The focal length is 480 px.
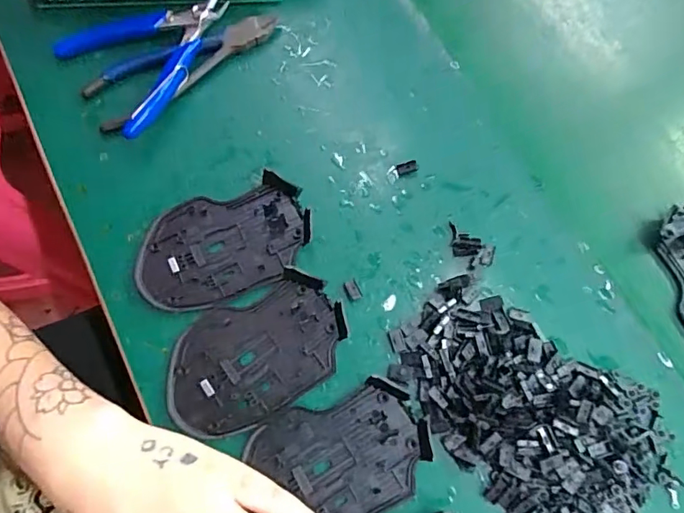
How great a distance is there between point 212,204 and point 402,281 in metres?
0.139

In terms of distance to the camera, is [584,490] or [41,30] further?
[41,30]

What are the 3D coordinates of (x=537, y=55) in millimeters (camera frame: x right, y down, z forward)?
(150, -154, 366)

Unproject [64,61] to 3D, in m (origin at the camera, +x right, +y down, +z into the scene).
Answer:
(-0.211, -0.149, 0.362)

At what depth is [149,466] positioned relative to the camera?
10.13 inches

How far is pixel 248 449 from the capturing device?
0.278m

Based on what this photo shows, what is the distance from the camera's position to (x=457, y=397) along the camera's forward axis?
277 millimetres

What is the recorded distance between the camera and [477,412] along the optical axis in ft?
0.903

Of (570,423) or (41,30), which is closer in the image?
(570,423)

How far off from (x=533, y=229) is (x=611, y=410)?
12.0cm

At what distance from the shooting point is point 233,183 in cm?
33.2

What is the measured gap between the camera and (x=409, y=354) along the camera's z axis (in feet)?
0.968

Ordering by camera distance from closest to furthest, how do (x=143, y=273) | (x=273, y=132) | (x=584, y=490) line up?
(x=584, y=490) → (x=143, y=273) → (x=273, y=132)

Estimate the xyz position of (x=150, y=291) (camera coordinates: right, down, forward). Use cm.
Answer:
(-12.3, 2.3, 30.6)

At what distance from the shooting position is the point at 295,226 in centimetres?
31.8

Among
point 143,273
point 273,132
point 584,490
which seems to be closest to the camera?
point 584,490

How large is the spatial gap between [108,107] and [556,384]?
1.173 feet

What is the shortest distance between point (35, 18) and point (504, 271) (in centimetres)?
40.1

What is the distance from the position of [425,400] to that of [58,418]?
21.2 cm

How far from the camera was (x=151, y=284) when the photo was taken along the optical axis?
30.8 cm

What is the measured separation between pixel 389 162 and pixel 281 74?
10.9 cm

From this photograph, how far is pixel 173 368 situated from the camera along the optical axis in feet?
0.971

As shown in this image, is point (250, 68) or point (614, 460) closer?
point (614, 460)
